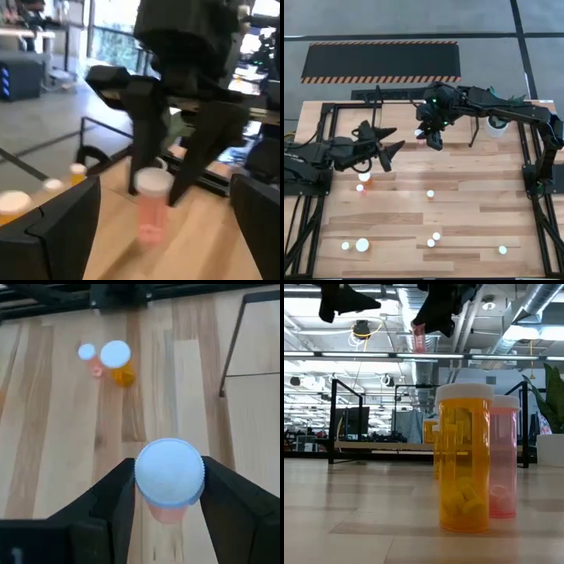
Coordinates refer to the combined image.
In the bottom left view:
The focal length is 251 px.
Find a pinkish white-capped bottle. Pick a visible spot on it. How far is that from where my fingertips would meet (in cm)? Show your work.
Where the fingertips would meet: at (165, 467), depth ≈ 10.9 cm
Pinkish white-capped bottle: at (167, 478), depth ≈ 8.8 cm
Forward = object depth - fingertip depth = 8.8 - 10.9 = -2.1 cm
Right of the fingertips ≈ -0.1 cm
Down from the fingertips ≈ 0.0 cm
Straight-line distance = √(forward² + right² + down²) = √((-2.1)² + (-0.1)² + 0.0²) = 2.1 cm
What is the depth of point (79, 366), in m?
0.46
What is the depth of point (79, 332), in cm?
49.0
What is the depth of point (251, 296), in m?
0.23
